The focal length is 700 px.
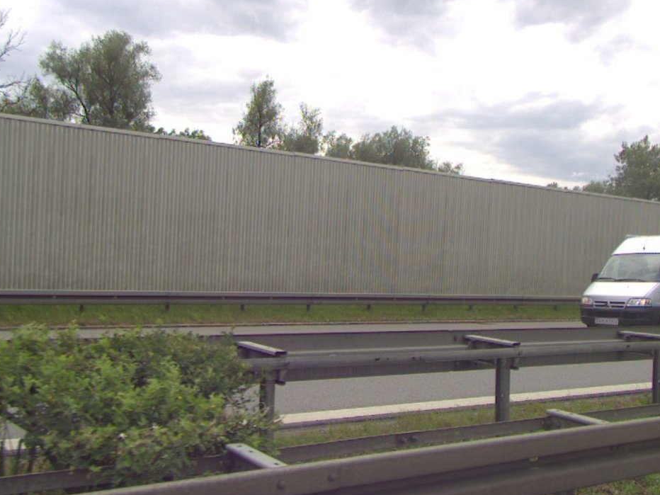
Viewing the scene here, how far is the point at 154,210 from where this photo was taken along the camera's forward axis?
57.4 ft

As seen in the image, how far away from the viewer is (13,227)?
15.6 m

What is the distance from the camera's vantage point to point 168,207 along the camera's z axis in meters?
17.8

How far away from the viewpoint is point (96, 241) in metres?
16.7

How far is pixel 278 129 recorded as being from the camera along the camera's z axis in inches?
2160

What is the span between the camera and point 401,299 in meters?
21.6

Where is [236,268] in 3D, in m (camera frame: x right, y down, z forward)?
(-2.58, 0.56, 18.91)

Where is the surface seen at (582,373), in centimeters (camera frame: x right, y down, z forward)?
(305, 147, 867)

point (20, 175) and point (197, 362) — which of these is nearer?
point (197, 362)

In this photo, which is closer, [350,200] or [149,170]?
[149,170]

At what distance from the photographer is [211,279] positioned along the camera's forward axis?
18.4 meters

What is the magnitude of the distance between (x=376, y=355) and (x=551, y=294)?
20.5 metres

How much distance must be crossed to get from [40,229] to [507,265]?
52.4 feet

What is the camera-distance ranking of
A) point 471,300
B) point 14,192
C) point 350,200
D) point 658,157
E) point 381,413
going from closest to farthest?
point 381,413 < point 14,192 < point 350,200 < point 471,300 < point 658,157

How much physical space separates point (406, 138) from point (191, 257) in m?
45.0

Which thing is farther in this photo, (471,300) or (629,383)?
(471,300)

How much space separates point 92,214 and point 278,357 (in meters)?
13.8

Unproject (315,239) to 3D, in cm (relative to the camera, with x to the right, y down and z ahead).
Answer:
(-44, -22, 2037)

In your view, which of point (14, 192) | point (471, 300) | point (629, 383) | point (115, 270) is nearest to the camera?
point (629, 383)

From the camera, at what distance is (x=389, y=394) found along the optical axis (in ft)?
21.6

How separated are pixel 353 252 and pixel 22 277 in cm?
958

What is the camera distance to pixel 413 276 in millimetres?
22614

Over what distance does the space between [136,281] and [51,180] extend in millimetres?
3109
